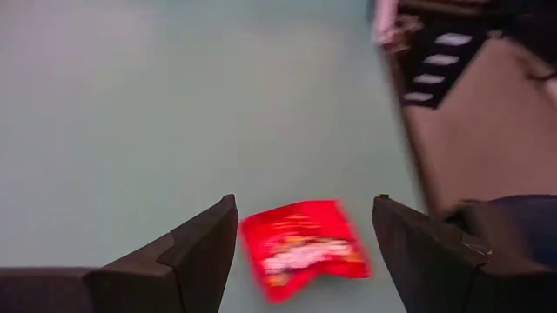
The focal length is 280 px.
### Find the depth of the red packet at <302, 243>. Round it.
19 cm

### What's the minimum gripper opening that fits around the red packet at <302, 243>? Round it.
8 cm

